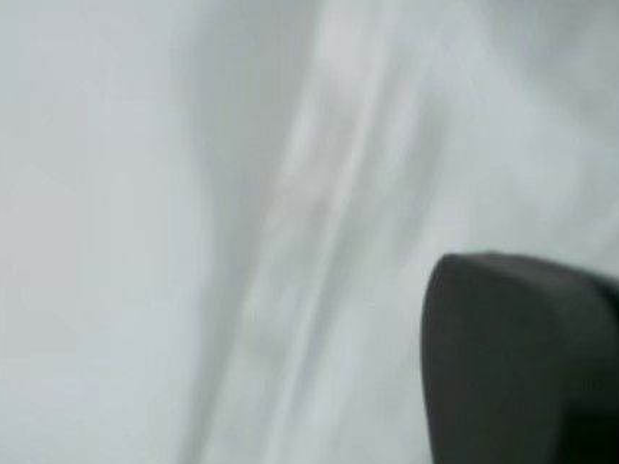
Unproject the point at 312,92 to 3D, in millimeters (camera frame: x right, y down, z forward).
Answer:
(-1, -44, 265)

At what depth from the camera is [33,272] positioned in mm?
244

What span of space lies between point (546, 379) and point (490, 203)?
189 millimetres

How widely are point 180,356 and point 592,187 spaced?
0.139 meters

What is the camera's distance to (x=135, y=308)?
0.800 ft

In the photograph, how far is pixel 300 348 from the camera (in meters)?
0.246

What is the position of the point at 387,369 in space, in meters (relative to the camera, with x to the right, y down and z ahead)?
(0.023, 0.043, 0.246)

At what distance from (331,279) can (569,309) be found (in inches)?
6.89

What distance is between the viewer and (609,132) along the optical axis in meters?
0.270

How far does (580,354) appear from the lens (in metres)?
0.074

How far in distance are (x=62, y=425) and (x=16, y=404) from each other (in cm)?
1.7

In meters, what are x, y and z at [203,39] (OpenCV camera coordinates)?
(-0.036, -0.062, 0.267)

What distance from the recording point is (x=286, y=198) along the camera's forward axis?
0.842 ft

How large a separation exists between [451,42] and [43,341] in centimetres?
16.2

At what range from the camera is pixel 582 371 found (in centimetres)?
7.4

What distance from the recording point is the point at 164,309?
0.245m

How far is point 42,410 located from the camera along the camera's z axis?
23.3 centimetres
